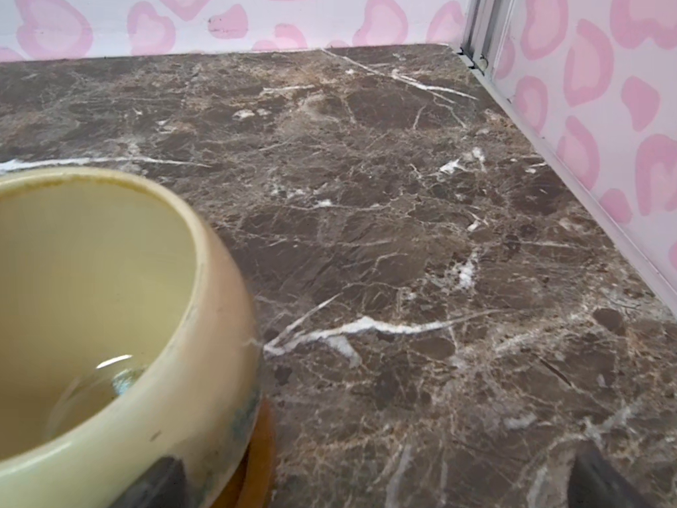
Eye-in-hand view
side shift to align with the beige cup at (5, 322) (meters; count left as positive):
+0.12
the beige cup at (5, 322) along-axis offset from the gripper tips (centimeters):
5
